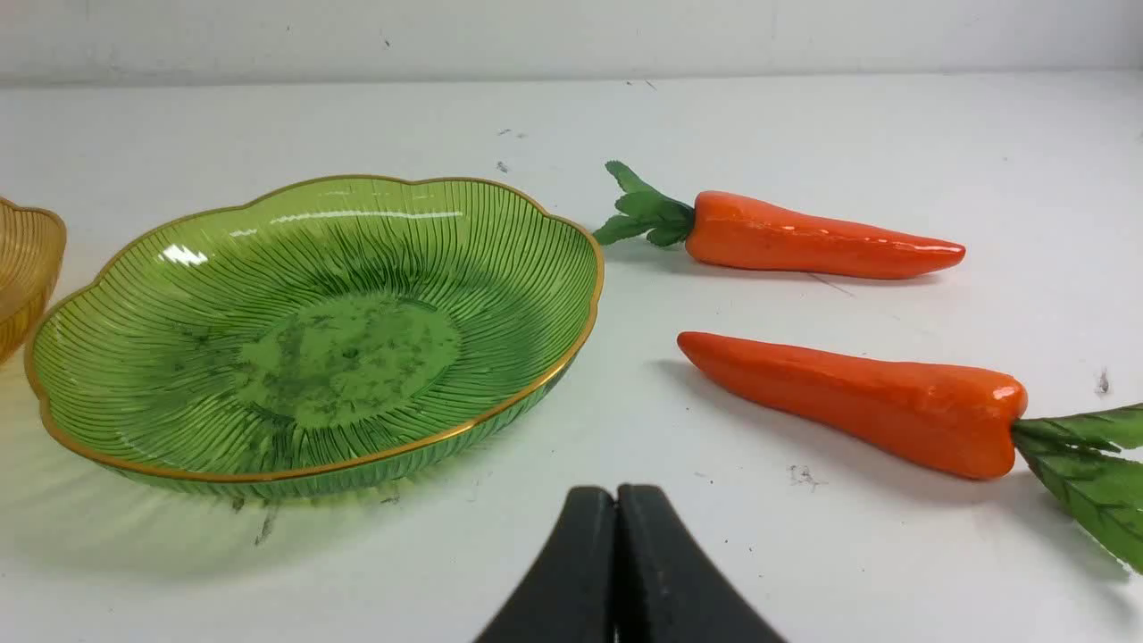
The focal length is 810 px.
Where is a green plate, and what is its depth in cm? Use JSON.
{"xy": [327, 329], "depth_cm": 40.7}
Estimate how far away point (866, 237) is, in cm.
42.6
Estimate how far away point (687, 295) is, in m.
0.427
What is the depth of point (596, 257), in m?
0.376
